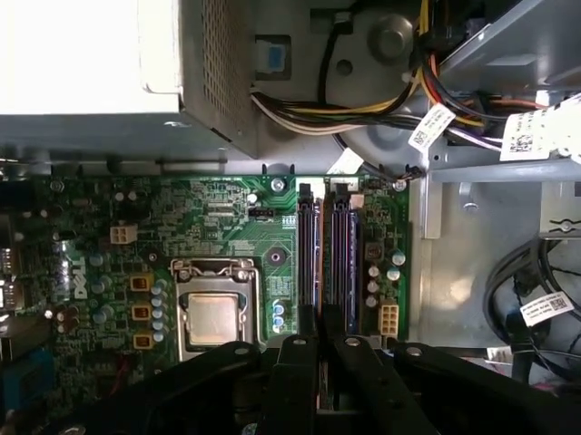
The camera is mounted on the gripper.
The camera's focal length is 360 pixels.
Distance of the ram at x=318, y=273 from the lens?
0.198 meters

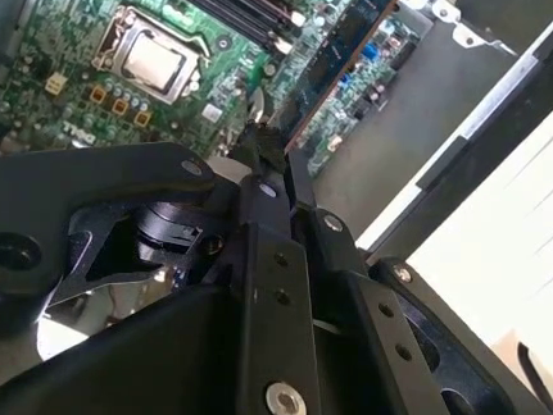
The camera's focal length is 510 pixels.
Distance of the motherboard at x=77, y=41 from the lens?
0.353 meters

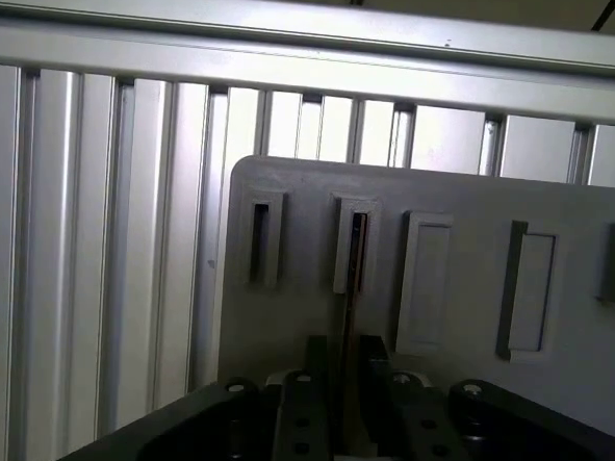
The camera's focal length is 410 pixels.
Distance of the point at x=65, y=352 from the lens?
0.181 meters

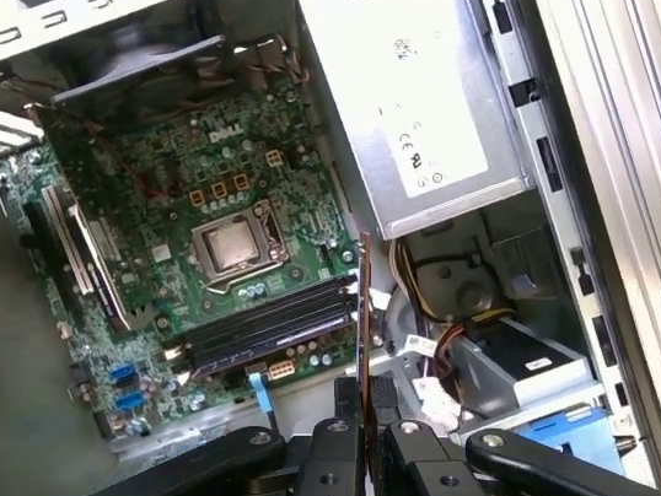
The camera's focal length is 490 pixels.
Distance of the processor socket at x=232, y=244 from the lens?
0.379 meters

